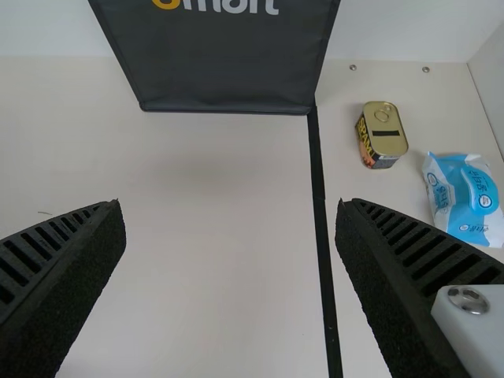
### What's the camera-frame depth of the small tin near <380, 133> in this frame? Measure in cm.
47cm

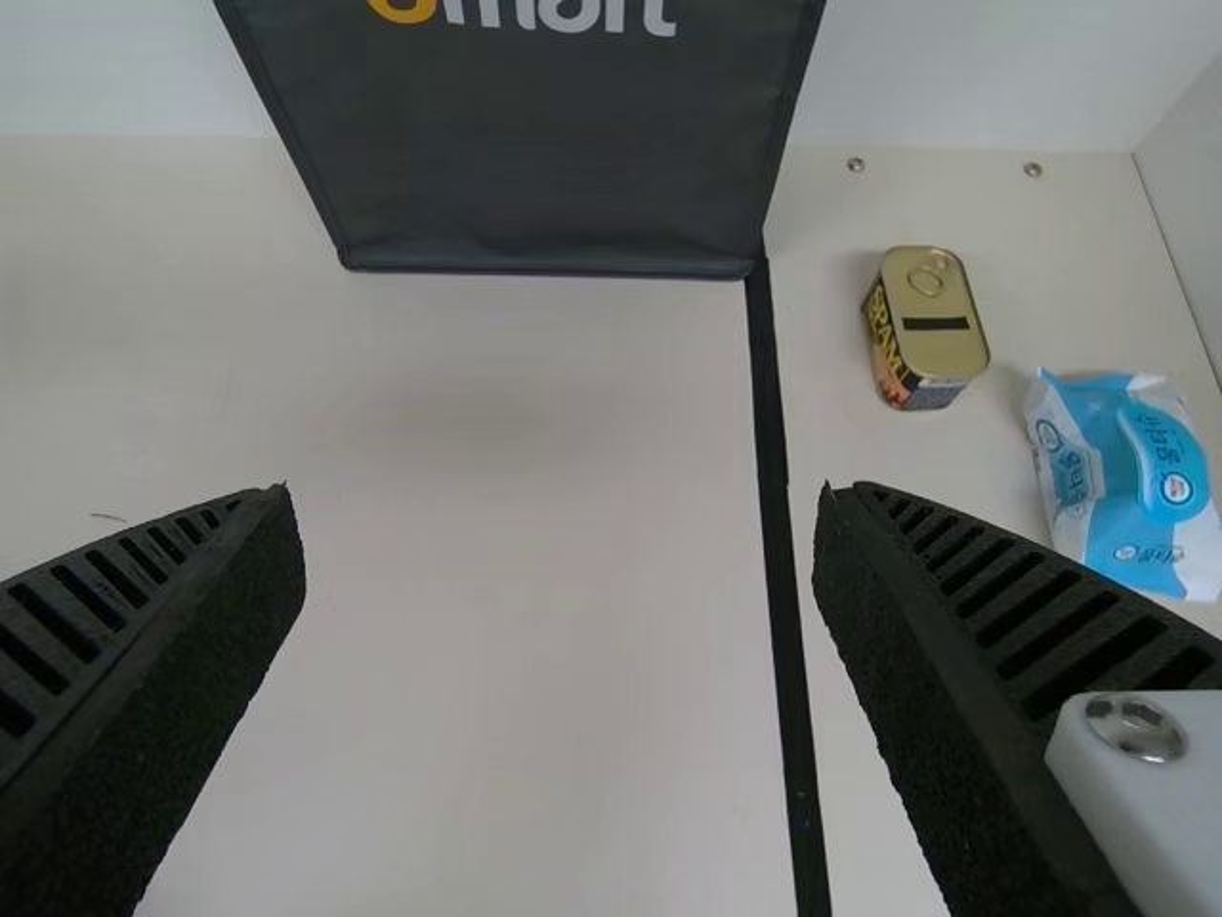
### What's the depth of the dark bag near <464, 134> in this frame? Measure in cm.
44cm

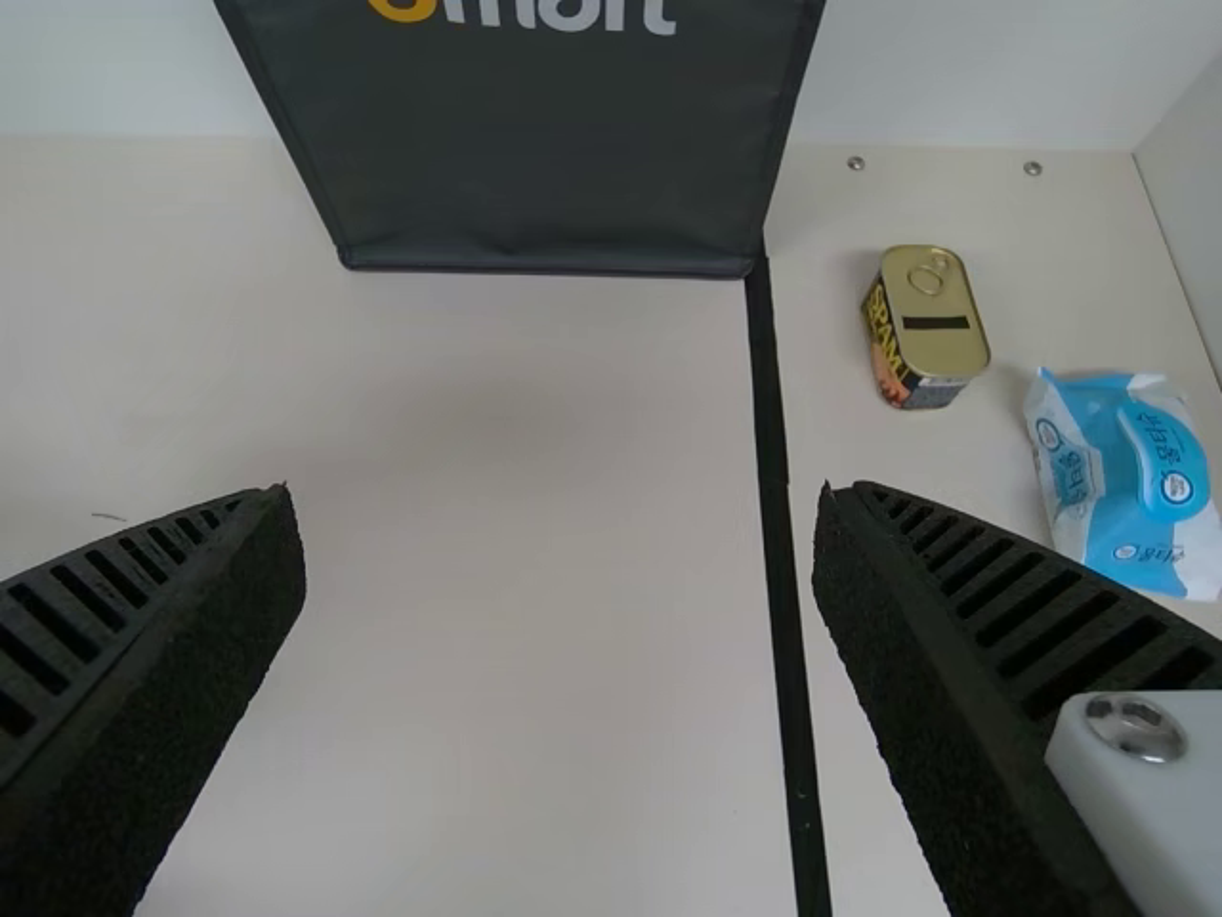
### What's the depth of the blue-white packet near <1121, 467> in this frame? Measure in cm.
42cm

